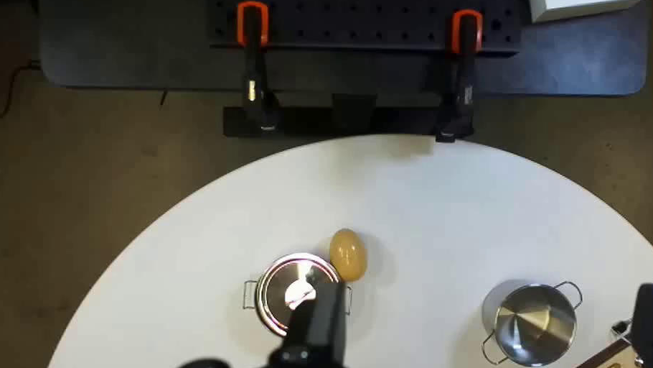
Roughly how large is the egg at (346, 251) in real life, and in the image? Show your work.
Actual size ≈ 6.2 cm
Edges: (336, 231), (360, 278)
Size in pixels = √((360 − 336)² + (278 − 231)²) = 53 px
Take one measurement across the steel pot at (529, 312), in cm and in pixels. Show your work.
Actual size ≈ 9.5 cm
Edges: (530, 366), (533, 282)
Size in pixels = √((533 − 530)² + (366 − 282)²) = 84 px
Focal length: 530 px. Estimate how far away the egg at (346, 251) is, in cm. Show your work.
Distance from the camera = focal length × actual size ÷ size in pixels = 530 × 6.2 ÷ 53 = 62.0 cm
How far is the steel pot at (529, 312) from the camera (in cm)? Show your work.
Distance from the camera = focal length × actual size ÷ size in pixels = 530 × 9.5 ÷ 84 = 59.9 cm
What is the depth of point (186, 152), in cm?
147.3
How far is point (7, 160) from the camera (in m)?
1.45
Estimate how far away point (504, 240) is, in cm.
66.4
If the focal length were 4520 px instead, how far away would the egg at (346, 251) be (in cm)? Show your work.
Distance from the camera = focal length × actual size ÷ size in pixels = 4520 × 6.2 ÷ 53 = 528.8 cm
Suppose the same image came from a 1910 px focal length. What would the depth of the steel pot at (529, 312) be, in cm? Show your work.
Distance from the camera = focal length × actual size ÷ size in pixels = 1910 × 9.5 ÷ 84 = 216.0 cm
